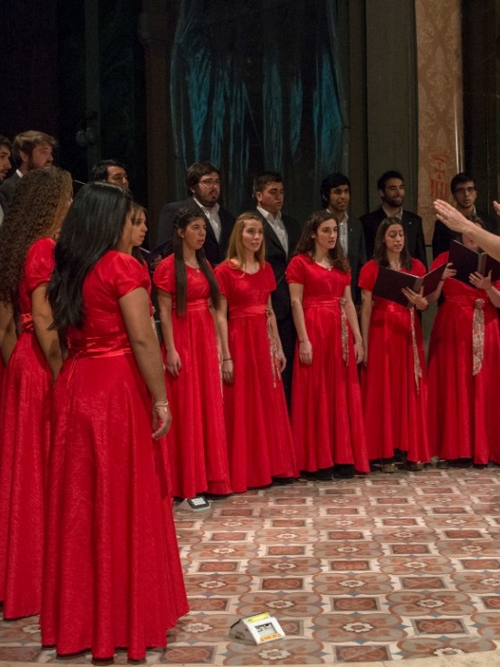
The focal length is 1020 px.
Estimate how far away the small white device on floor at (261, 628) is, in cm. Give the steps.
Edges: (230, 636), (279, 623)
Actual size ≈ 16.6 cm
Apparent size = √((279 − 230)² + (636 − 623)²) = 51 px
Depth = focal length × actual size / apparent size = 1020 × 16.6 / 51 = 332.0 cm
